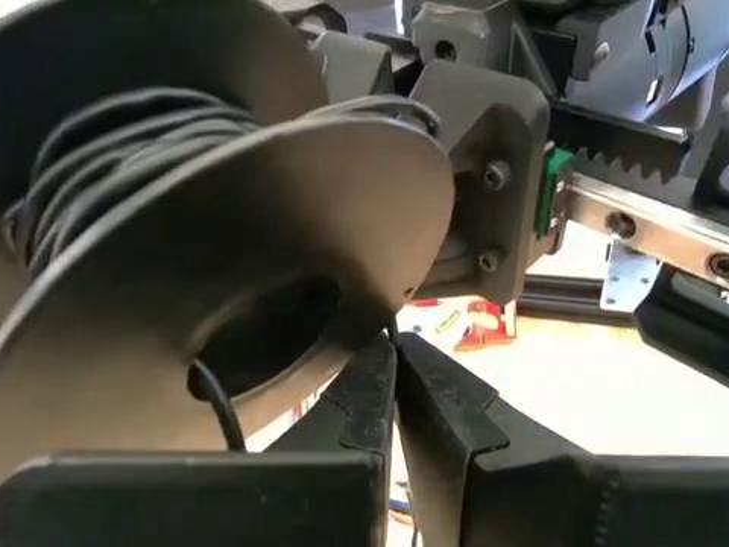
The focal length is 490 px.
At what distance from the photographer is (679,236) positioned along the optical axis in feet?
0.38

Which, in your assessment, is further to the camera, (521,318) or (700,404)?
(521,318)

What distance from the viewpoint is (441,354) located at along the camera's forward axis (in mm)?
91

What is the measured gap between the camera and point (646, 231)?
0.12 meters

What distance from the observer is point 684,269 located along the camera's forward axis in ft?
0.41

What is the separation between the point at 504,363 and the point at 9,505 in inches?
18.45

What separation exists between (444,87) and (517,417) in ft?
0.25

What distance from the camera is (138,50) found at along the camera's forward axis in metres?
0.07

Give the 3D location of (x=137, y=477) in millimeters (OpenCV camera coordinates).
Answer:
(-16, 15, 34)

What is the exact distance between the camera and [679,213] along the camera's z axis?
11.5 centimetres

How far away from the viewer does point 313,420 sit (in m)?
0.07

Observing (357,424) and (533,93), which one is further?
(533,93)

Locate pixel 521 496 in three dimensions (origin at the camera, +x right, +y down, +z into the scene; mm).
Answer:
(15, 21, 46)

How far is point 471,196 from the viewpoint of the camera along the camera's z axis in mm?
125

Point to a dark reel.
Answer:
(183, 228)

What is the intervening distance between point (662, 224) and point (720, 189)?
0.042ft

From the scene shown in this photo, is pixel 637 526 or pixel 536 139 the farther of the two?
pixel 536 139

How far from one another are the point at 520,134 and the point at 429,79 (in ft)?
0.08
